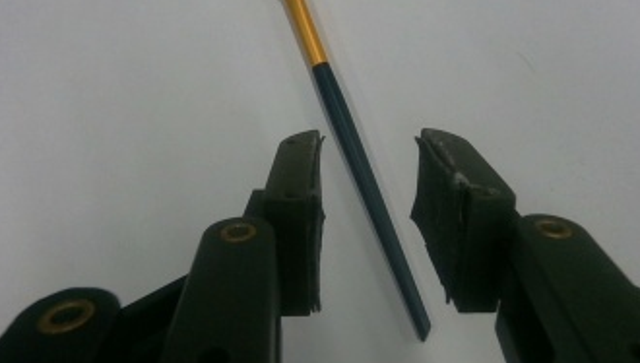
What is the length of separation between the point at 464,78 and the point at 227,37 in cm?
10.0

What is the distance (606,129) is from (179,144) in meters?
0.170

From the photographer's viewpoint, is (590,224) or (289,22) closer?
(590,224)

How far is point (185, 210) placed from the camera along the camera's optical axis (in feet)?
0.531

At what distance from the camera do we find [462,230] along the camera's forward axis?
3.09 inches

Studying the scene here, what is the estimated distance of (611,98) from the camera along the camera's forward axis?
165 millimetres

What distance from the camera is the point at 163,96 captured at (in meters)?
0.173

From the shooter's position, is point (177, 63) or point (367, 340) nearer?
point (367, 340)

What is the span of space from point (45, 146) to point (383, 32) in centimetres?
14.3

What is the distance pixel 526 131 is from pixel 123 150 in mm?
159

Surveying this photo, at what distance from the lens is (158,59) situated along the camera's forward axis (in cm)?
17.6

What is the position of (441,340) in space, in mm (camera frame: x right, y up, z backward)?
(43, -56, -147)

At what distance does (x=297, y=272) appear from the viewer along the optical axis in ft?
0.267

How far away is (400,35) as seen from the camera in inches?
6.89

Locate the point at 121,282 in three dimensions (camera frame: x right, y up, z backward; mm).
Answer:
(-72, -37, -157)

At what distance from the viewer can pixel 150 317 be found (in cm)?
6.7

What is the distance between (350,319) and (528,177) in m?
0.087

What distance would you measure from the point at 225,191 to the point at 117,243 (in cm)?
4.4

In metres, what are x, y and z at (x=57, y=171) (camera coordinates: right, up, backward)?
(-0.101, 0.004, -0.167)

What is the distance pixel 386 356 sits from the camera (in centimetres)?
14.7
